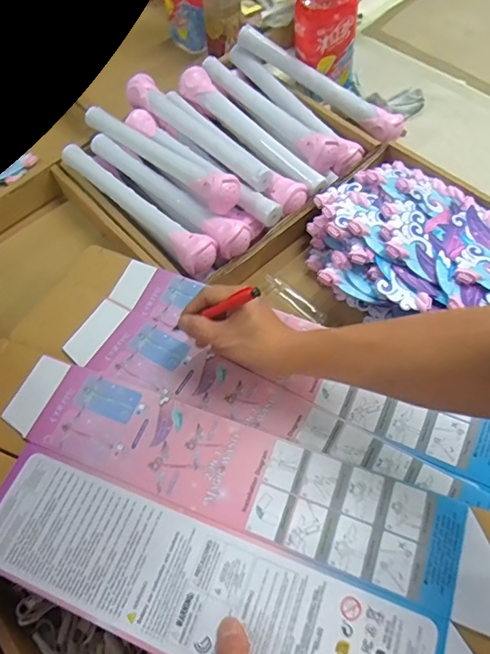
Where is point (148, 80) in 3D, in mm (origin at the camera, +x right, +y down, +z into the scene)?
(-156, -396, 739)

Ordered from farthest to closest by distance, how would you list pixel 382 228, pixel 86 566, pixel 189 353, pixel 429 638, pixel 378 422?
pixel 382 228, pixel 189 353, pixel 378 422, pixel 86 566, pixel 429 638

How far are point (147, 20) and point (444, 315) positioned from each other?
93.6 centimetres

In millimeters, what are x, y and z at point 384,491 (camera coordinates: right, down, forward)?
(127, 150, 419)

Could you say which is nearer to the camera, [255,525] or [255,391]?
[255,525]

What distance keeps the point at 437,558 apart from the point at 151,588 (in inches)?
9.67

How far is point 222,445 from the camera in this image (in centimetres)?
45.5

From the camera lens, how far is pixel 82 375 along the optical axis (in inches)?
19.91

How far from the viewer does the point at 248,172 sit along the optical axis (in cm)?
65.0

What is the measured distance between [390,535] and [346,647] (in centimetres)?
9.4

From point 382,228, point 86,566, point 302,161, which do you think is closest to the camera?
point 86,566

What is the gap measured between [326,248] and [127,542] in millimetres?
440

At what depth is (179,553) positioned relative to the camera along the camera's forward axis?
411 mm

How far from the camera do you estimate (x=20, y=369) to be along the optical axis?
20.31 inches

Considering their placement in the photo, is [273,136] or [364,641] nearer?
[364,641]

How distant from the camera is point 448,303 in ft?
1.769

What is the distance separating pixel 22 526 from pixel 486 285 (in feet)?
1.841

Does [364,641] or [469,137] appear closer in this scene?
[364,641]

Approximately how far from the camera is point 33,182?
738 millimetres

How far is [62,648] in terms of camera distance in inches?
18.09

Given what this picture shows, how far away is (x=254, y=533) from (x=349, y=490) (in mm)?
95

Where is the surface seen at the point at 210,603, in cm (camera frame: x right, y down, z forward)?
(-2.9, 23.4, 38.9)

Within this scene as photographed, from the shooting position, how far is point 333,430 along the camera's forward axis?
0.456 meters
